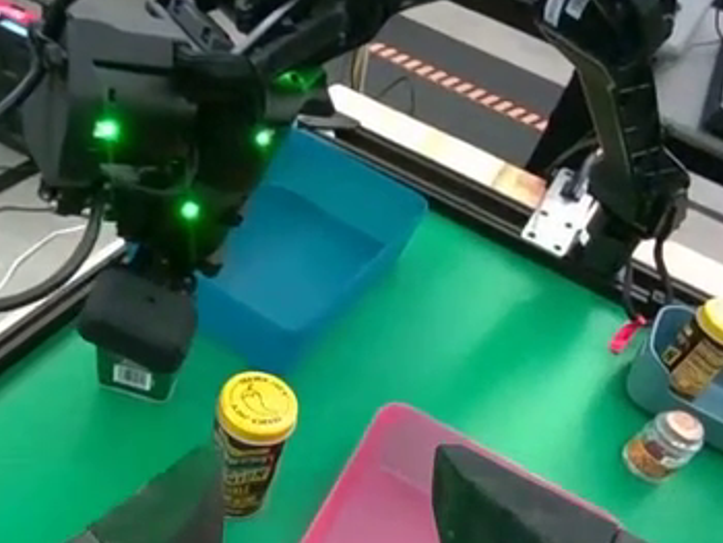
Along the camera's viewing axis, the yellow-capped jar @ (x=257, y=399) is 41.1 centimetres out.
The yellow-capped jar @ (x=257, y=399) measures 4.1 centimetres across.
